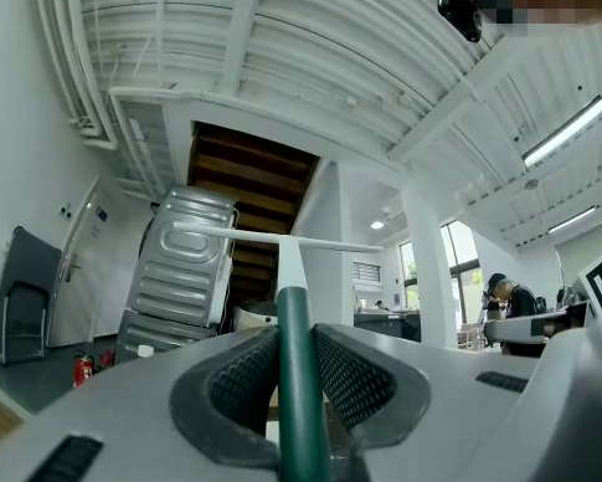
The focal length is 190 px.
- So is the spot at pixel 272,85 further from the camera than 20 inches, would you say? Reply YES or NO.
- YES
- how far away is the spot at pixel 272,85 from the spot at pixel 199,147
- 90.1 centimetres
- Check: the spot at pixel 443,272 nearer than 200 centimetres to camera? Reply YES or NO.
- YES
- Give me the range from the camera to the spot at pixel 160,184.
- 201.5 centimetres
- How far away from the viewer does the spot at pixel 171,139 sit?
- 140.7 centimetres
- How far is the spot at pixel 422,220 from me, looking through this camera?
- 165.7 centimetres
